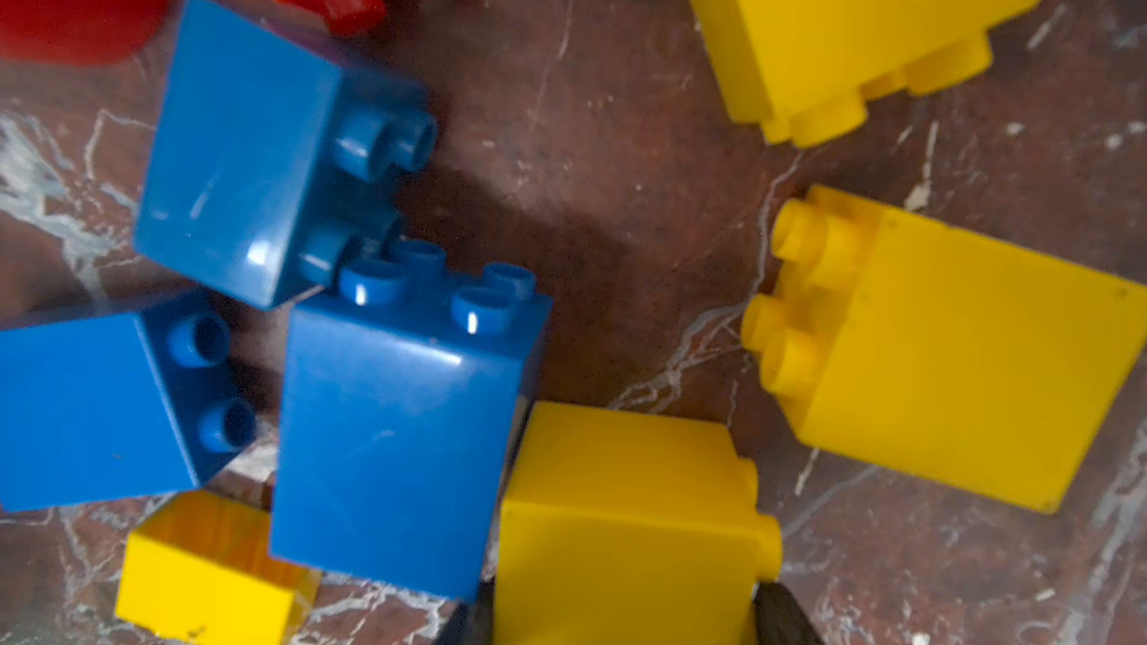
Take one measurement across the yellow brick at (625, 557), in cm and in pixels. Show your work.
True size ~ 4.3 cm
Endpoints: (498, 542), (777, 576)
Apparent size = sqrt((777 - 498)**2 + (576 - 542)**2) = 281 px
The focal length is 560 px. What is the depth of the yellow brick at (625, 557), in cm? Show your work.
Depth = focal length * true size / apparent size = 560 * 4.3 / 281 = 8.6 cm
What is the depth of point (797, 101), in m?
0.066
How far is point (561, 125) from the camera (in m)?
0.098
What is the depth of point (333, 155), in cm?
7.2
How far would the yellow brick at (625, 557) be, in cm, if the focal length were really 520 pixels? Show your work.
Depth = focal length * true size / apparent size = 520 * 4.3 / 281 = 8.0 cm
